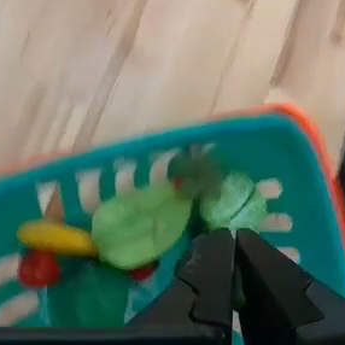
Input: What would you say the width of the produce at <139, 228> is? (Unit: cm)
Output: 5 cm
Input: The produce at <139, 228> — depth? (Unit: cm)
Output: 26 cm
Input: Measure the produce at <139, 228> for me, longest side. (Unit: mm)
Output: 70 mm
